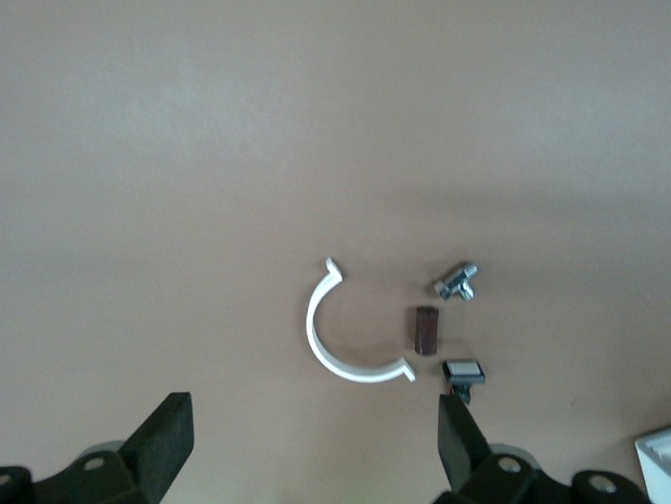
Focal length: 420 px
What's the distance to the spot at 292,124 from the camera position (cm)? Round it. approximately 51 cm
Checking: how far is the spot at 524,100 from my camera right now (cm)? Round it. approximately 50 cm
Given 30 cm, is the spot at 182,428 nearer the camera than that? yes
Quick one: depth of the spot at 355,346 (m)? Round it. approximately 0.58 m
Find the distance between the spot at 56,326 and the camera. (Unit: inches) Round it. approximately 23 in
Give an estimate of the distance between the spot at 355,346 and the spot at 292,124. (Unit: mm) approximately 304 mm
